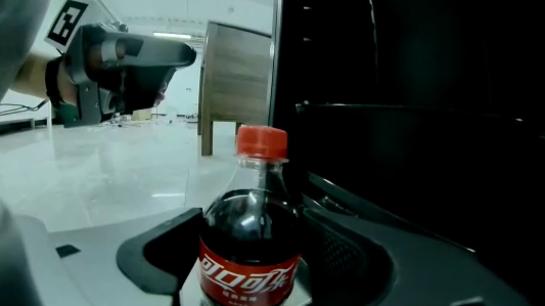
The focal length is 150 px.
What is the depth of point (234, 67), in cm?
86.6
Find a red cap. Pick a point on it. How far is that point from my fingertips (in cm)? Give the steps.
Where the fingertips would meet: pixel (247, 208), depth ≈ 10.7 cm
Red cap: pixel (256, 140), depth ≈ 9.5 cm
Ahead = object depth - fingertip depth = 9.5 - 10.7 = -1.2 cm
Right of the fingertips ≈ 0.6 cm
Down from the fingertips ≈ -5.0 cm
Distance = sqrt(ahead^2 + right^2 + down^2) = sqrt((-1.2)^2 + 0.6^2 + (-5.0)^2) = 5.2 cm
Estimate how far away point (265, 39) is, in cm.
89.3
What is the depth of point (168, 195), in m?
0.416
